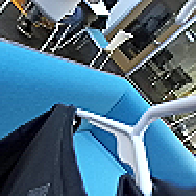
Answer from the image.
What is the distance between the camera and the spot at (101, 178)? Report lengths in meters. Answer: Somewhere near 0.855 m.
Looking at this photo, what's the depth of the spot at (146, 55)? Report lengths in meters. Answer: About 3.743 m from the camera.
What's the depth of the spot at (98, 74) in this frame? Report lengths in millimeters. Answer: 768 mm.
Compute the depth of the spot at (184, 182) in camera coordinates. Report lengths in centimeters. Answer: That's 99.9 cm.
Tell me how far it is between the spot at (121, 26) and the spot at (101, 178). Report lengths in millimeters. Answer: Straight line: 3431 mm.
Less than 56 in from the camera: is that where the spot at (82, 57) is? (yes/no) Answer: No.
